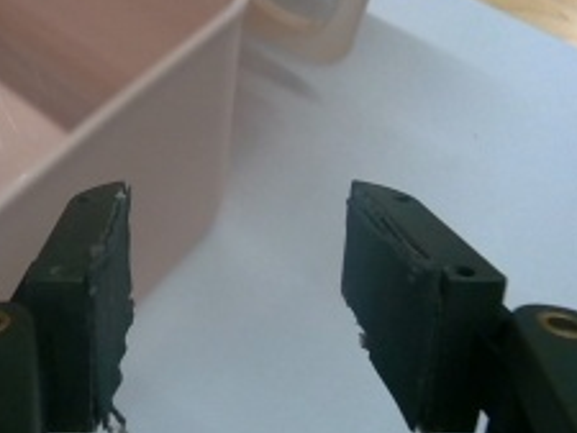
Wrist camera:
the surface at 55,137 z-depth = 26.6 cm
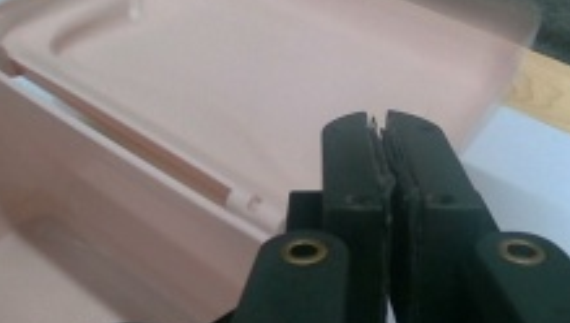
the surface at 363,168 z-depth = 9.0 cm
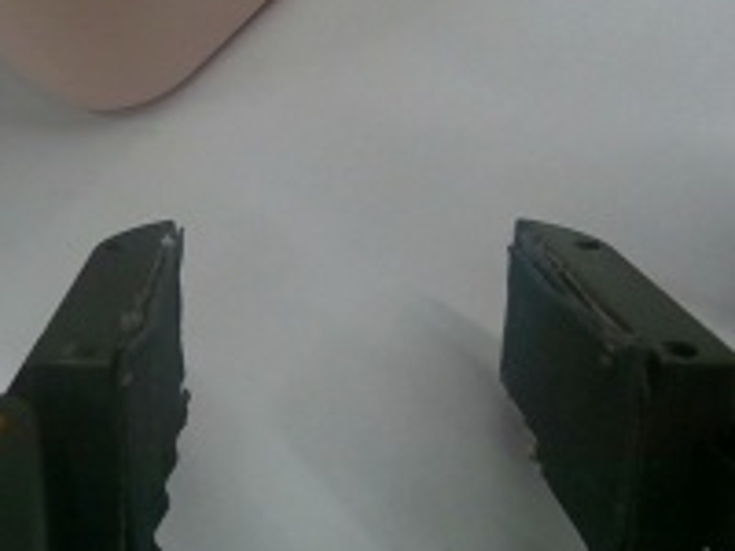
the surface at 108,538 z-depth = 6.9 cm
